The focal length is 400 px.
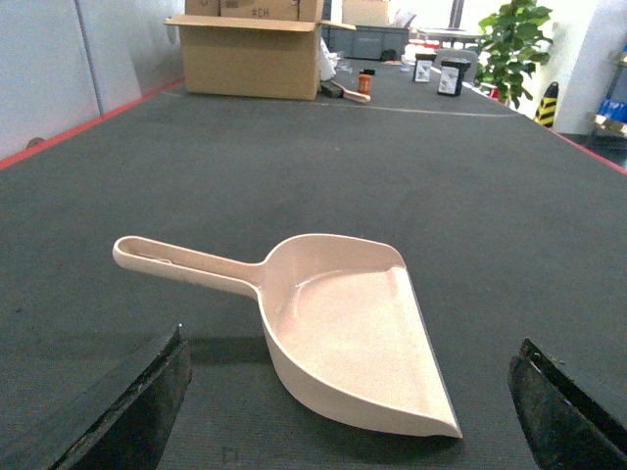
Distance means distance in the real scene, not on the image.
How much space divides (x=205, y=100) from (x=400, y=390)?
1258mm

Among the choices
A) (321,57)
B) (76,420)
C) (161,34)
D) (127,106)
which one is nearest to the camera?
(76,420)

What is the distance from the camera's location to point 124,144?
2.876 ft

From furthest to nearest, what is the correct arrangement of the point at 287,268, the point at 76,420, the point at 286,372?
the point at 287,268
the point at 286,372
the point at 76,420

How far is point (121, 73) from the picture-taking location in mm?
1183

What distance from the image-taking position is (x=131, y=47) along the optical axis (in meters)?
1.233

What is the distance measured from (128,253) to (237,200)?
339 millimetres

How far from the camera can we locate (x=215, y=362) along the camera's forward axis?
0.348 metres

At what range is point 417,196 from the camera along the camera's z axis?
0.709 metres

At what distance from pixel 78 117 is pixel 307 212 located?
0.770 meters

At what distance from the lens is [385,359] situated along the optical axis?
1.169 ft

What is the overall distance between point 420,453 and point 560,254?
0.399 m

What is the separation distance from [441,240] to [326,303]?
232mm

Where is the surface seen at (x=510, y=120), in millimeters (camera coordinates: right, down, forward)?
(602, -395, 1258)

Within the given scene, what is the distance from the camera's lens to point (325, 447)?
284 mm

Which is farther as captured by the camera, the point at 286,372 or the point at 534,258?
the point at 534,258

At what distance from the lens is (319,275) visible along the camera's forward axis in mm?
456

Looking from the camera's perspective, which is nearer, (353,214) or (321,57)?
(353,214)

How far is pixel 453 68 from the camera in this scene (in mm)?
1606

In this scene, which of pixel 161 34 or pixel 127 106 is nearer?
pixel 127 106

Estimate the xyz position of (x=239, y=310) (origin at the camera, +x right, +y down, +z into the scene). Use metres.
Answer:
(-0.088, 0.071, 0.408)

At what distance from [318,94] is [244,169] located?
862 mm

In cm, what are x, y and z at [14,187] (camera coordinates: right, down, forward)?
(-52.2, -9.4, 65.3)
